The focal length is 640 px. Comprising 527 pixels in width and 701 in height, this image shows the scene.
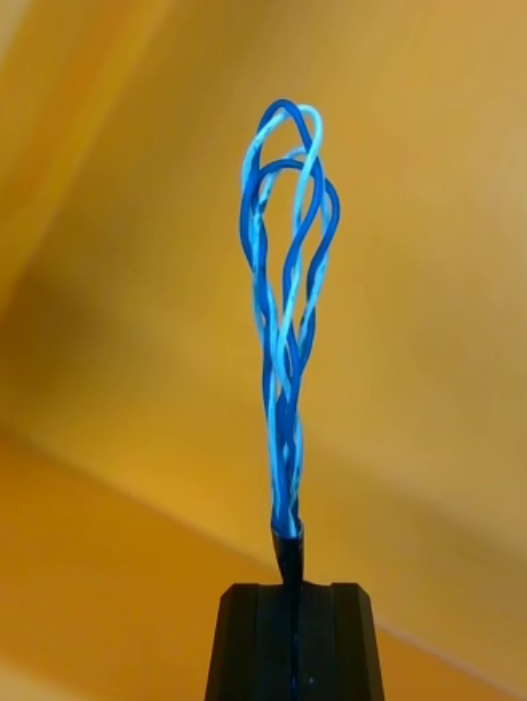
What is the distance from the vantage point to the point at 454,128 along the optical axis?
159 mm

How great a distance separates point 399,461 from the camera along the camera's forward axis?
0.649 ft

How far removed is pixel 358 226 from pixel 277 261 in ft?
0.079

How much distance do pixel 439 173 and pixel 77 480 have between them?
0.140 m

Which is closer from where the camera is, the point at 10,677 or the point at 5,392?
the point at 10,677

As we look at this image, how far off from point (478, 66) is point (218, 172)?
0.072m

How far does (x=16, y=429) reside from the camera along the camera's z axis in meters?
0.198

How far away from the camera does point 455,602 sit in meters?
0.219

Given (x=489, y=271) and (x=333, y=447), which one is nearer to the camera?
(x=489, y=271)

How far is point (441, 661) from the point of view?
227 millimetres

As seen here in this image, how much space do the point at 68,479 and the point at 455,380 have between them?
12.1 cm

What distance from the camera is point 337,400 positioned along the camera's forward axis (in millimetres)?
190

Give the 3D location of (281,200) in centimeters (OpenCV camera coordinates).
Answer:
(0.5, -4.1, 16.9)

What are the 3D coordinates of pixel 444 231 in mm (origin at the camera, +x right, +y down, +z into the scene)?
(50, -33, 169)

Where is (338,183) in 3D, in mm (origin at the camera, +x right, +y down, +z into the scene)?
(20, -45, 165)

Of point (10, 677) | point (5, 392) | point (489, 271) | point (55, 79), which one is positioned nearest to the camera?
point (55, 79)

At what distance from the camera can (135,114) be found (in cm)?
16.1

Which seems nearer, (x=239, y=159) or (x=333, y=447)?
(x=239, y=159)

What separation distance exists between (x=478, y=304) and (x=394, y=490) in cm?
6.5

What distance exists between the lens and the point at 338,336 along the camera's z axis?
18.2cm

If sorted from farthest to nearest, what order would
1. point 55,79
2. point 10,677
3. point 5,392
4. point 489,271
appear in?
point 5,392, point 489,271, point 10,677, point 55,79

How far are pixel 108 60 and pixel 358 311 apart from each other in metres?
0.093

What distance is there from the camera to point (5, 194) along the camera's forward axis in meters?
0.140
